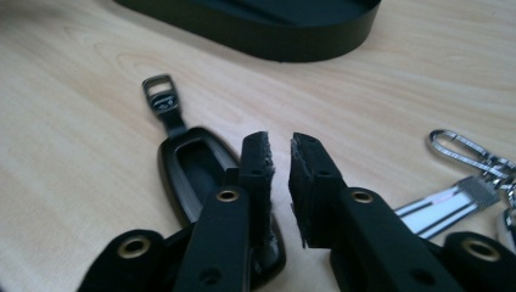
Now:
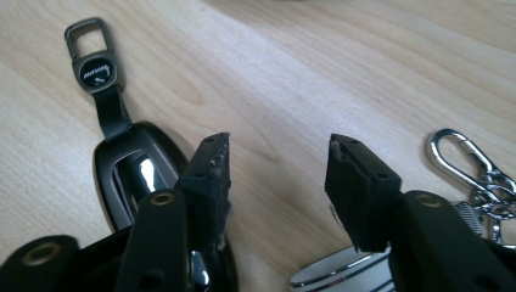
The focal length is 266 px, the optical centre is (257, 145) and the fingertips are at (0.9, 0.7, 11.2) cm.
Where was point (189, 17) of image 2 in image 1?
[230, 74]
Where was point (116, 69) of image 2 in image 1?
[177, 100]
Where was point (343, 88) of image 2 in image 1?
[349, 110]
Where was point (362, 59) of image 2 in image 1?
[358, 92]
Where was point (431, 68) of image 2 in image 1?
[413, 96]
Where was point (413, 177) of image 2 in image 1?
[421, 165]
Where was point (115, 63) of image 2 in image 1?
[176, 97]
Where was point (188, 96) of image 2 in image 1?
[229, 118]
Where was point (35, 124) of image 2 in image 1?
[109, 140]
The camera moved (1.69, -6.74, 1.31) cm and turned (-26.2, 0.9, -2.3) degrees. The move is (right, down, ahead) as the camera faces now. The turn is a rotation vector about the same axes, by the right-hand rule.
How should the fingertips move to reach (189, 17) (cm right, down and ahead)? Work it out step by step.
Same point in image 1: (230, 74)
Lens distortion: small
Corrected for the turn = (230, 74) rotated by (26.2, -0.9, 2.3) degrees = (224, -89)
Parallax in y = -89 - 17 = -106 px
Pixels from centre = -89 - 145 = -234 px
Depth = (focal length * move down - pixels from centre * move ahead) / parallax = (266 * (-6.74) - (-234) * 1.31) / (-106) = (-1792.84 - (-306.54)) / (-106) = -1486.3 / (-106) = 14.0 cm
Right of the camera = (x - centre x) * depth / focal length = (189 - 257) * 14.0 / 266 = -3.6 cm
Down from the camera = (y - centre y) * depth / focal length = (17 - 145) * 14.0 / 266 = -6.7 cm
Offset = (right, down, depth) - fingertips = (-3.6, -6.7, 14.0) - (0.9, 0.7, 11.2) = (-4.5, -7.4, 2.8) cm
Between the fingers? no
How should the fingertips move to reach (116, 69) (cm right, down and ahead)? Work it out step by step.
Same point in image 1: (177, 100)
Lens distortion: small
Corrected for the turn = (177, 100) rotated by (26.2, -0.9, 2.3) degrees = (159, -52)
Parallax in y = -52 - 69 = -121 px
Pixels from centre = -52 - 145 = -197 px
Depth = (focal length * move down - pixels from centre * move ahead) / parallax = (266 * (-6.74) - (-197) * 1.31) / (-121) = (-1792.84 - (-258.07)) / (-121) = -1534.77 / (-121) = 12.7 cm
Right of the camera = (x - centre x) * depth / focal length = (116 - 257) * 12.7 / 266 = -6.7 cm
Down from the camera = (y - centre y) * depth / focal length = (69 - 145) * 12.7 / 266 = -3.6 cm
Offset = (right, down, depth) - fingertips = (-6.7, -3.6, 12.7) - (0.9, 0.7, 11.2) = (-7.6, -4.3, 1.5) cm
Between the fingers? no
